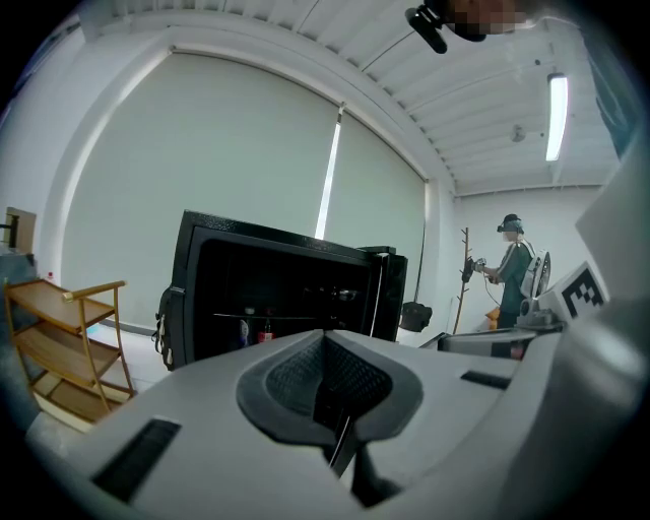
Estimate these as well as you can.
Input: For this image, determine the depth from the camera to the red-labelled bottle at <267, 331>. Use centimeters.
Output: 46.2 centimeters
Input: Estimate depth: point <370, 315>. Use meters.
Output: 0.320 meters
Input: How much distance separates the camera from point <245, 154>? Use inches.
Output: 31.2 inches
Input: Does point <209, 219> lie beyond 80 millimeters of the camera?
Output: Yes
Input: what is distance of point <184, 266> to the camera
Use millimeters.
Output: 166 millimeters
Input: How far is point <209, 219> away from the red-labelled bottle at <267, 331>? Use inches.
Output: 16.1 inches
